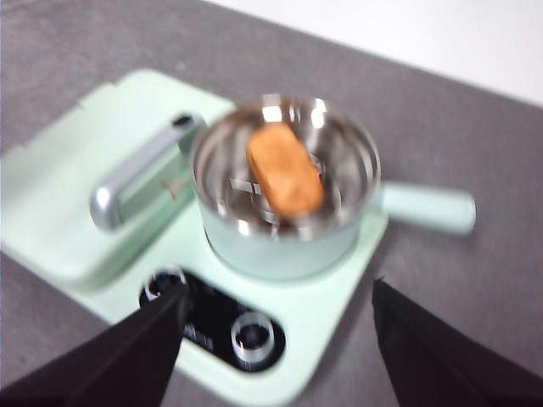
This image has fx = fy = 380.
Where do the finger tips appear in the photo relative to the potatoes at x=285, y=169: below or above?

below

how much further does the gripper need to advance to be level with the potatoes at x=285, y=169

0.204 meters

